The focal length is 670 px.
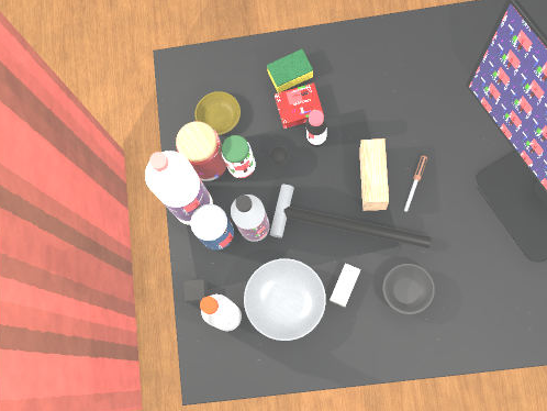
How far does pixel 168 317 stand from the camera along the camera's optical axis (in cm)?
202.0

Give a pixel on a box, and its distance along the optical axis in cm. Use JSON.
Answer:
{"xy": [297, 104], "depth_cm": 145.2}

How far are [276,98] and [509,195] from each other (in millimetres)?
525

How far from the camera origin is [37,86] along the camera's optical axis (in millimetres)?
1487

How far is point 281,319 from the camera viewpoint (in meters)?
1.36

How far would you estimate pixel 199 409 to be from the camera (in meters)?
1.95

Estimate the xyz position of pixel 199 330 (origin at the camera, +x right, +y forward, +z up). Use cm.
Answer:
(-15.4, 137.7, -25.9)

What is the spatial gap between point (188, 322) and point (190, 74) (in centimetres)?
55.9

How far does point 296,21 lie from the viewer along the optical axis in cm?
223.3

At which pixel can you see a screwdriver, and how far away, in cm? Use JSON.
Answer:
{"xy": [416, 179], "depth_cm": 141.0}

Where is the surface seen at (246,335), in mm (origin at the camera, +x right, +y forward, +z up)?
(-55, 1367, -268)

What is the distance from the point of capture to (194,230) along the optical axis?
4.318ft

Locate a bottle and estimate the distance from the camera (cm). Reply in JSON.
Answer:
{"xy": [316, 129], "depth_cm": 136.4}

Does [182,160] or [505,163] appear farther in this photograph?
[505,163]

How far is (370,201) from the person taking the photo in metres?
1.34

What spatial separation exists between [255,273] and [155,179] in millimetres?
302

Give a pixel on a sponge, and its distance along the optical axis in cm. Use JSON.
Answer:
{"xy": [290, 70], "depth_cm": 146.5}

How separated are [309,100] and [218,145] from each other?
0.24 meters

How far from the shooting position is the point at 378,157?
1367 millimetres
